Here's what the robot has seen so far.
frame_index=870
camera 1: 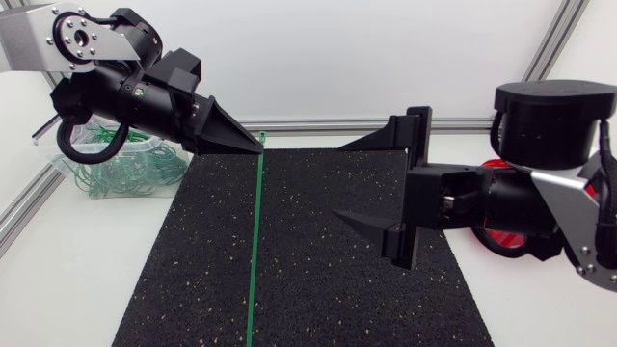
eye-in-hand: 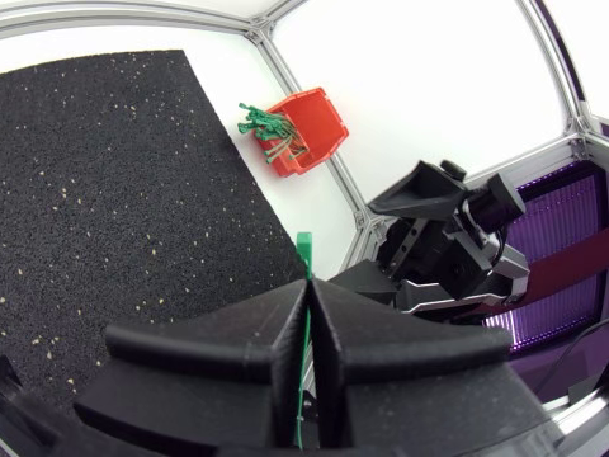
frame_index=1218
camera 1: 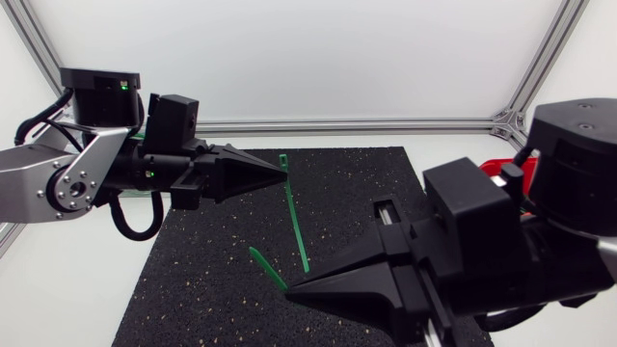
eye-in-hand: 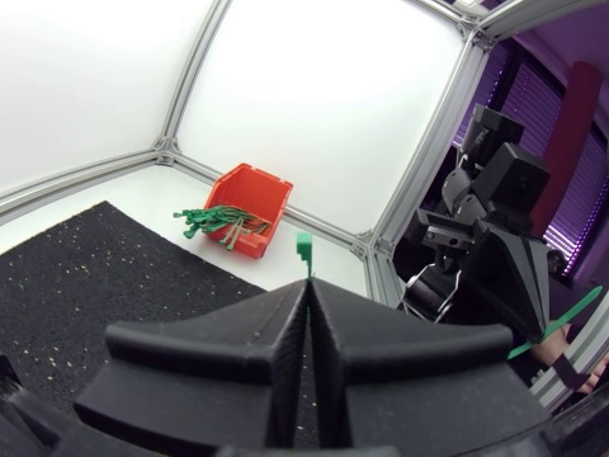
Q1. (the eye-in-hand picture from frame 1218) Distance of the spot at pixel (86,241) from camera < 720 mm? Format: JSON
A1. {"result": true}

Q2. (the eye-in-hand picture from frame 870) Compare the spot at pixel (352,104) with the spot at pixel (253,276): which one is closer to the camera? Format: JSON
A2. {"result": "spot at pixel (253,276)"}

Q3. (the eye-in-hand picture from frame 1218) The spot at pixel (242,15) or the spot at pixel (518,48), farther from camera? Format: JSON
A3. {"result": "spot at pixel (518,48)"}

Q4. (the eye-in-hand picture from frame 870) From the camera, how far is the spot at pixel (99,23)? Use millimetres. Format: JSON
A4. {"result_mm": 294}

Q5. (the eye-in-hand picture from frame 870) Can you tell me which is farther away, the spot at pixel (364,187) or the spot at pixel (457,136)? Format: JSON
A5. {"result": "spot at pixel (364,187)"}

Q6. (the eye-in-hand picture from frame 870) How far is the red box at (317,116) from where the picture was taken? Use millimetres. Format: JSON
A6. {"result_mm": 680}

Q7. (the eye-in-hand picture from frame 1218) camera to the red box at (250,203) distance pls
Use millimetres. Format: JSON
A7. {"result_mm": 720}

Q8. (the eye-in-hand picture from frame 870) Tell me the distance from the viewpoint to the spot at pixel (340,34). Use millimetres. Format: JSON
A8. {"result_mm": 661}

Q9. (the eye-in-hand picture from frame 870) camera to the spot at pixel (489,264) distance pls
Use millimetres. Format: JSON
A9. {"result_mm": 230}

